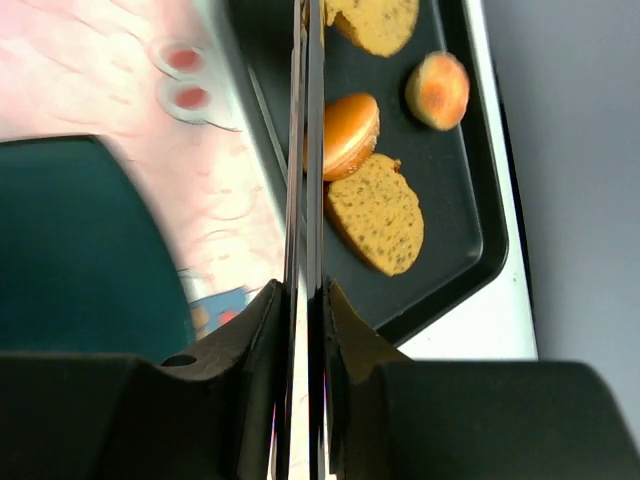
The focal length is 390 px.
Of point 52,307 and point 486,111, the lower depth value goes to point 52,307.
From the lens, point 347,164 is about 0.291 m away.
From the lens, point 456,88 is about 0.356 m away.
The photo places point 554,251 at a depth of 0.486 m.
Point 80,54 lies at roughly 0.240 m from the camera.
